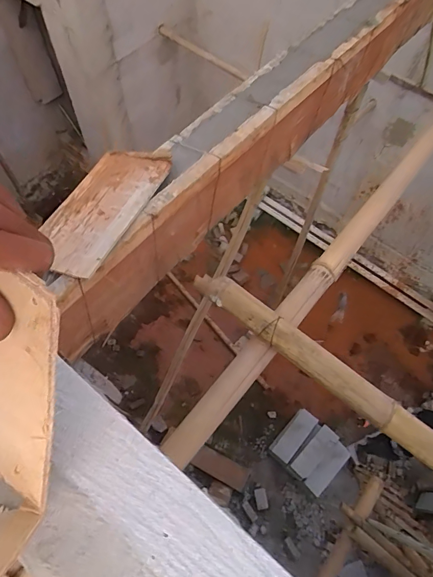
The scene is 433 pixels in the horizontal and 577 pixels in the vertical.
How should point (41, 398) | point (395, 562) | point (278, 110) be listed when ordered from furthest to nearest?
point (395, 562)
point (278, 110)
point (41, 398)

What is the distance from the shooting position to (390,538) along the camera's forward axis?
87.78 inches

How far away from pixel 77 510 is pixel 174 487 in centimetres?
9.1

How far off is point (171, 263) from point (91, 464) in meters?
0.978

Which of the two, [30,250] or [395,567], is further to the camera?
[395,567]

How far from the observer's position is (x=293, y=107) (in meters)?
1.282

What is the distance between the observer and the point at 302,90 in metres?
1.250

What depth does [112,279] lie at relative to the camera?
1.111m

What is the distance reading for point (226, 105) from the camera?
1304 millimetres

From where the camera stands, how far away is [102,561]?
35.0cm

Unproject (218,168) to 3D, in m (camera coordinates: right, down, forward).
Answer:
(0.006, -0.339, 1.126)

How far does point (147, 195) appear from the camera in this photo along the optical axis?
102.5 cm

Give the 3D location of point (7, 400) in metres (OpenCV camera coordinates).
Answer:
(-0.158, 0.085, 0.303)

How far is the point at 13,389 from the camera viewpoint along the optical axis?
11.50 inches

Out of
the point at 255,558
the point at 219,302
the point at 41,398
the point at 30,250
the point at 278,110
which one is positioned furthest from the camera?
the point at 278,110

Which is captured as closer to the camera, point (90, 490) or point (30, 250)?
point (30, 250)

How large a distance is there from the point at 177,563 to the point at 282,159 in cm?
138.0

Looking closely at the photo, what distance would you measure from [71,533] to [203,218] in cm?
102.0

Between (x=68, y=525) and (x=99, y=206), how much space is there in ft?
2.654

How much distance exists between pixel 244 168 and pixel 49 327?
3.557 ft

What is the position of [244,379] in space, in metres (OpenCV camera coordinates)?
(0.071, 0.232, 1.026)

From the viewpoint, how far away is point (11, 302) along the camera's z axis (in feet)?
0.813

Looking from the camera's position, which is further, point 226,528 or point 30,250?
point 226,528
